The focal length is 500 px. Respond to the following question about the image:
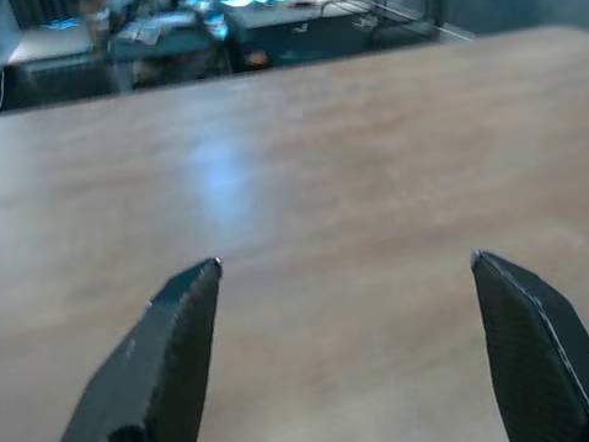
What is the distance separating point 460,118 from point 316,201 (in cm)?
17.5

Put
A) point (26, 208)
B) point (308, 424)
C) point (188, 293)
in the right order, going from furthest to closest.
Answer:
1. point (26, 208)
2. point (308, 424)
3. point (188, 293)

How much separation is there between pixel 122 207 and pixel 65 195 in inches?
2.16

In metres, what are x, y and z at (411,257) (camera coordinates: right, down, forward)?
(0.064, 0.020, 0.270)

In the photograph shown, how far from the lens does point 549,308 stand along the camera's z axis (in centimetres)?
8.0

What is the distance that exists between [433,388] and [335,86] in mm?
376

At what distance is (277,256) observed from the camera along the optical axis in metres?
0.281

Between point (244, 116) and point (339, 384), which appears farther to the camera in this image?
point (244, 116)

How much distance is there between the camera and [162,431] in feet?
0.234

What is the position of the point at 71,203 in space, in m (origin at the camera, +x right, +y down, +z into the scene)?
(-0.156, -0.012, 0.353)

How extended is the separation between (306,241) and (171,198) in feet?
0.363

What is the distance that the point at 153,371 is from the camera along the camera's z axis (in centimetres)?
7.4

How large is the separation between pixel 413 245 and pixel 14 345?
209 mm

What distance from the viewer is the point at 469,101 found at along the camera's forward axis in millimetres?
451

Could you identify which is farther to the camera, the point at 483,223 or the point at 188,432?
the point at 483,223

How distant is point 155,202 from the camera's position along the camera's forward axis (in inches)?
13.54

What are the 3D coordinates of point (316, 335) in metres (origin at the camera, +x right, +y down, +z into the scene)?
(0.010, 0.052, 0.230)

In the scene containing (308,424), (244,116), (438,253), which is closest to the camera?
(308,424)

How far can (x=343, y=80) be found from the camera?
0.528 meters

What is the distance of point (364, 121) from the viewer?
432 millimetres

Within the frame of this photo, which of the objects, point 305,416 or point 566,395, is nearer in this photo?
point 566,395

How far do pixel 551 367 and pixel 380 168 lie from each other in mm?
291

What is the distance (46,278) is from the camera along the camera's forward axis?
0.282m
